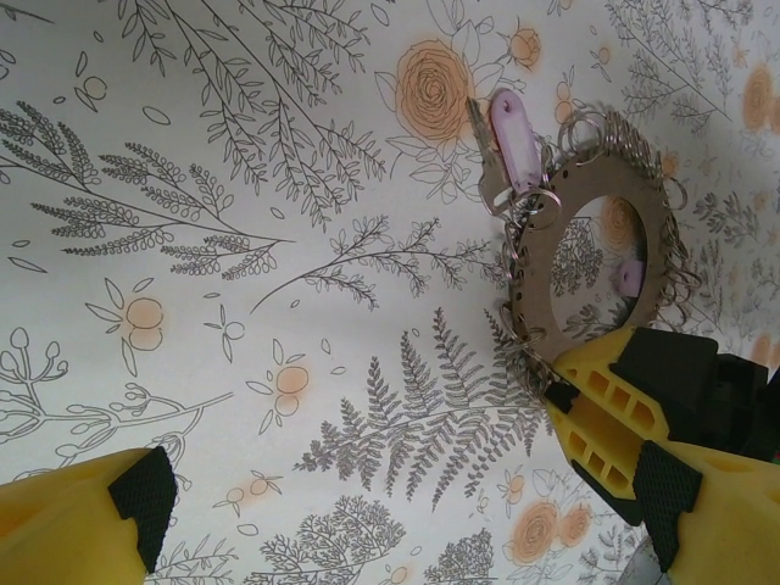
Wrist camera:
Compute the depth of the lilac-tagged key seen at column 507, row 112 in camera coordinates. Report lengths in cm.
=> About 21 centimetres.
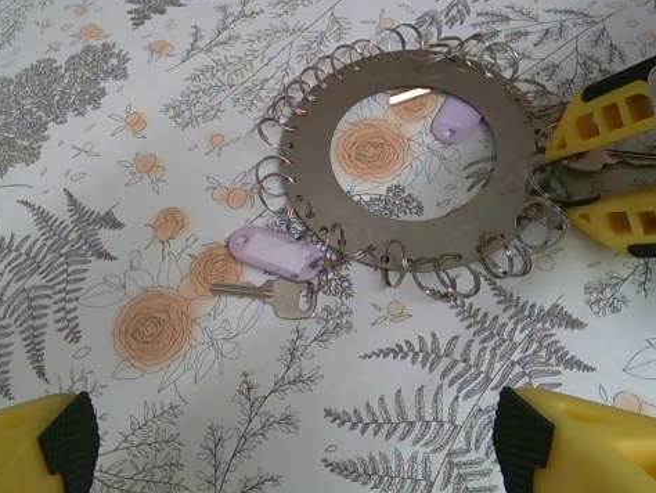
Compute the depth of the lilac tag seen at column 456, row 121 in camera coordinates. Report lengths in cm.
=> About 30 centimetres.
